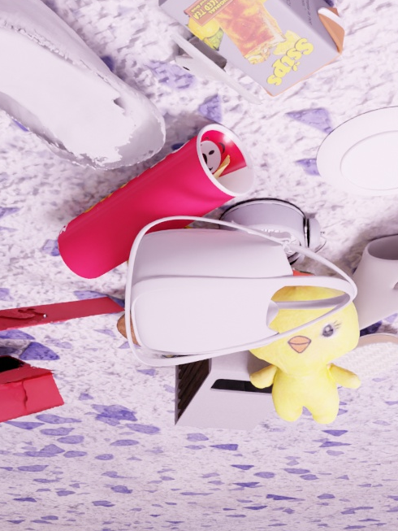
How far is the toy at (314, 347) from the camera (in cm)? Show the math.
Endpoints: (318, 287), (319, 423)
Physical size ≈ 15.7 cm
Size in pixels = √((319 - 318)² + (423 - 287)²) = 136 px
Focal length ≈ 750 px
Depth = focal length × physical size / size in pixels = 750 × 15.7 / 136 = 86.6 cm
